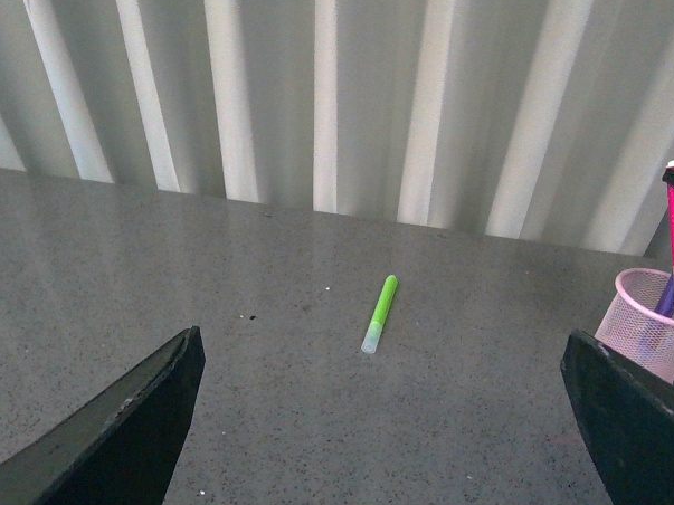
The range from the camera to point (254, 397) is 42.0 cm.
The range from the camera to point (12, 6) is 69.6 cm.
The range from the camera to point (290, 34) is 64.5 cm.
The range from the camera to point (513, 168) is 64.9 cm.
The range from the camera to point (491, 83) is 61.7 cm.
